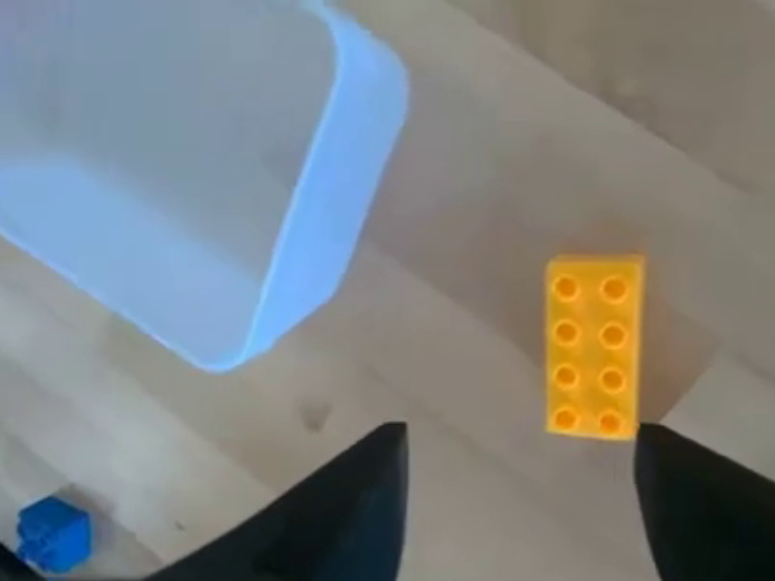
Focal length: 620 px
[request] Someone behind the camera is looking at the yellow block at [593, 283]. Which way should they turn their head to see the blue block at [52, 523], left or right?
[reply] left
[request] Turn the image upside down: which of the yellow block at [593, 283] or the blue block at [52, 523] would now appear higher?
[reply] the blue block
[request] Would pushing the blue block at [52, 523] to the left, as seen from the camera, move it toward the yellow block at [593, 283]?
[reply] no
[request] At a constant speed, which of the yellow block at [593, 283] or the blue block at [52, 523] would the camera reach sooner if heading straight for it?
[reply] the yellow block
